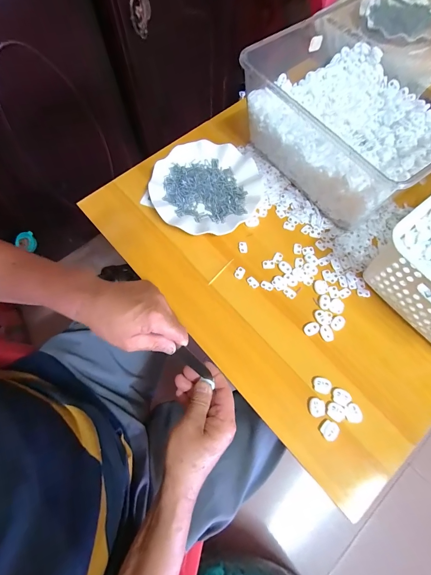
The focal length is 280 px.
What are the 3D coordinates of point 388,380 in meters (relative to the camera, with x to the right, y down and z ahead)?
(0.246, 0.132, 0.399)

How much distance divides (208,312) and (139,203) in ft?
0.730

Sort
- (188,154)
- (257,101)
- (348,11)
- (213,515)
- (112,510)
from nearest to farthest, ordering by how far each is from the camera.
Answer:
(112,510), (213,515), (257,101), (188,154), (348,11)

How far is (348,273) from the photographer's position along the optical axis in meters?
0.433

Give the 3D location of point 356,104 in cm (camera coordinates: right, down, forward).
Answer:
(24.5, -31.9, 49.6)

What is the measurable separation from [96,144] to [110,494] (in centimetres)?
75.0

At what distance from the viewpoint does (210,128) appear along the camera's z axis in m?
0.553

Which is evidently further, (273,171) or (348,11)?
(348,11)

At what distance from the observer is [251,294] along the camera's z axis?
421 mm

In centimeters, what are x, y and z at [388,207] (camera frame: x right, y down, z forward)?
(29.0, -13.4, 47.5)

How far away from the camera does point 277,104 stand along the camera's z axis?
461mm

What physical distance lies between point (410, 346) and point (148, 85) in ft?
2.700

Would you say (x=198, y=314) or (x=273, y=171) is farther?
(x=273, y=171)

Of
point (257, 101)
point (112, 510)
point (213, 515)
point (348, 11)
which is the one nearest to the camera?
point (112, 510)

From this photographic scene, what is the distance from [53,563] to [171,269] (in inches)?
13.31

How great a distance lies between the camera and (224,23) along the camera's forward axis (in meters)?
0.744

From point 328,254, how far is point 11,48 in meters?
0.667

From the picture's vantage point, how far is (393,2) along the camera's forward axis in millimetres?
645

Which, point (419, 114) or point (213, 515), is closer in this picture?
point (213, 515)

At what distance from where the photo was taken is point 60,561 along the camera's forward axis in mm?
224

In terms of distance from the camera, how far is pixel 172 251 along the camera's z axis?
17.67 inches

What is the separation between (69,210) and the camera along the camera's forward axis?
0.780 m

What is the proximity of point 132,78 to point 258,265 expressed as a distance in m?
0.600
